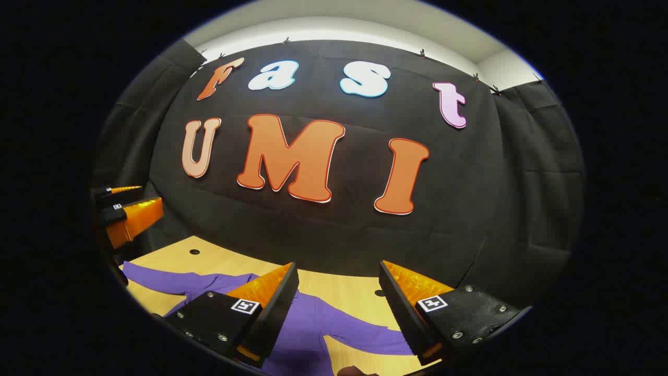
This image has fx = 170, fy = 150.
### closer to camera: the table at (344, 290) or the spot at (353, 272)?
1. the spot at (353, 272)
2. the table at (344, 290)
2

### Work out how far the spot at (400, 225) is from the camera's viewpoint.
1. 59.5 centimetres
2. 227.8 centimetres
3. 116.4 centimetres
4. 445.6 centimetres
1

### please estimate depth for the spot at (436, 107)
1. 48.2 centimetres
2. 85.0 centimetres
1

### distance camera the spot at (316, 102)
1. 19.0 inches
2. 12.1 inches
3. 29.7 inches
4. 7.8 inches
1

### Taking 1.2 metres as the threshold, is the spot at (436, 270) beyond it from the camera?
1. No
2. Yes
1

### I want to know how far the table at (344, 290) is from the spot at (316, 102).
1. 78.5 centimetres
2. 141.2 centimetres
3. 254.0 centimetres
1

